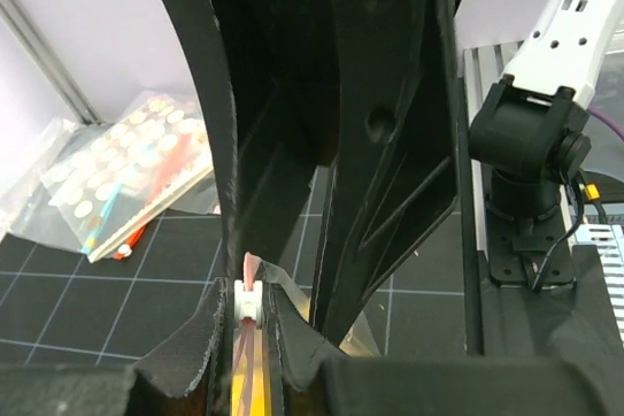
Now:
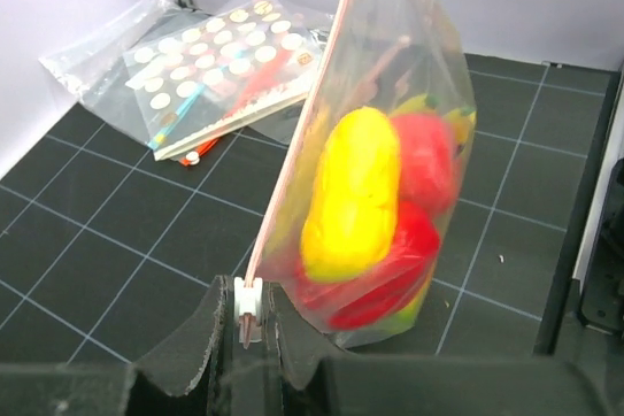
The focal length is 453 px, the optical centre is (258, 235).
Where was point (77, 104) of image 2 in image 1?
[6, 234]
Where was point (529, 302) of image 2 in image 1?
[449, 282]
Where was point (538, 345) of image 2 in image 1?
[468, 318]
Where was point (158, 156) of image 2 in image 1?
[92, 259]
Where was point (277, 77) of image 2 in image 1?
[183, 159]
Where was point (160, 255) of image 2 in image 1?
[114, 348]
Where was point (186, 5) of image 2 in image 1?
[91, 121]
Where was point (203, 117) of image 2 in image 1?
[126, 212]
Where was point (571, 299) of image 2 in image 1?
[482, 268]
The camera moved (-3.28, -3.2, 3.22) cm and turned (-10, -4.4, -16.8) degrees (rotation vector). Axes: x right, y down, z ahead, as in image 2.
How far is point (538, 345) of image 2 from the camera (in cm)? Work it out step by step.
In image 1: (468, 318)
Lens distortion: small
Corrected for the turn = (468, 318) rotated by (10, 4.4, 16.8) degrees = (482, 303)
Parallax in x = 482 - 538 = -56 px
Pixels from centre = 482 - 258 = 224 px
Depth = (focal length * move right - pixels from centre * move ahead) / parallax = (453 * (-3.28) - 224 * 3.22) / (-56) = (-1485.84 - 721.28) / (-56) = -2207.12 / (-56) = 39.4 cm
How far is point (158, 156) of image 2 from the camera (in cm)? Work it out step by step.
In image 1: (92, 259)
Lens distortion: small
Corrected for the turn = (92, 259) rotated by (10, 4.4, 16.8) degrees = (140, 137)
Parallax in y = 137 - 156 = -19 px
Pixels from centre = 137 - 235 = -98 px
Depth = (focal length * move down - pixels from centre * move ahead) / parallax = (453 * (-3.2) - (-98) * 3.22) / (-19) = (-1449.6 - (-315.56)) / (-19) = -1134.04 / (-19) = 59.7 cm
